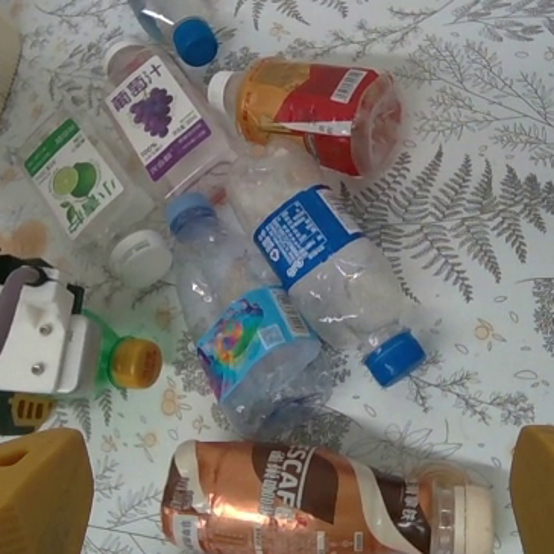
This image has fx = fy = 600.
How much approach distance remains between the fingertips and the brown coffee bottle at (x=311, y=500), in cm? 13.3 cm from the fingertips.
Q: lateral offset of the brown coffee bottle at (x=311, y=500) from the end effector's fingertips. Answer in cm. My estimate is 0.6 cm to the right.
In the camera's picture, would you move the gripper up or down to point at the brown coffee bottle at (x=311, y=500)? That's a move down.
